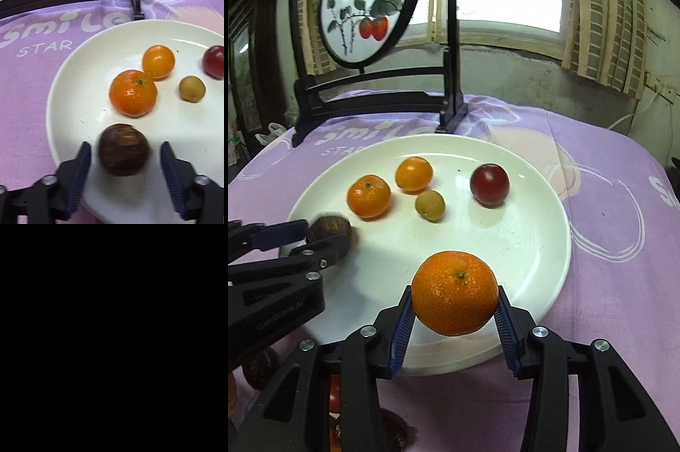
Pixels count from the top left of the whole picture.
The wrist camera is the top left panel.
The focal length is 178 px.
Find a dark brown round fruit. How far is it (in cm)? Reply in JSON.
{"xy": [123, 149], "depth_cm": 12.0}
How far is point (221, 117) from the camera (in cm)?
16.8
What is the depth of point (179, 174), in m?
0.084
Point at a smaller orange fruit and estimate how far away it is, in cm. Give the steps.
Location: (158, 61)
Opposite edges: (145, 50), (170, 72)
Size in the image = √((170 − 145)² + (72 − 50)²) = 33 px
Physical size ≈ 3.5 cm
Distance from the camera = focal length × physical size / size in the image = 178 × 3.5 / 33 = 18.9 cm
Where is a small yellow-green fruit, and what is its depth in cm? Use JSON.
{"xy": [192, 89], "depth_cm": 16.4}
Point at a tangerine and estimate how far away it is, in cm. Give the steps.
Location: (133, 93)
Opposite edges: (110, 86), (156, 100)
Size in the image = √((156 − 110)² + (100 − 86)²) = 48 px
Physical size ≈ 4.3 cm
Distance from the camera = focal length × physical size / size in the image = 178 × 4.3 / 48 = 15.9 cm
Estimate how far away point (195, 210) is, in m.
0.062
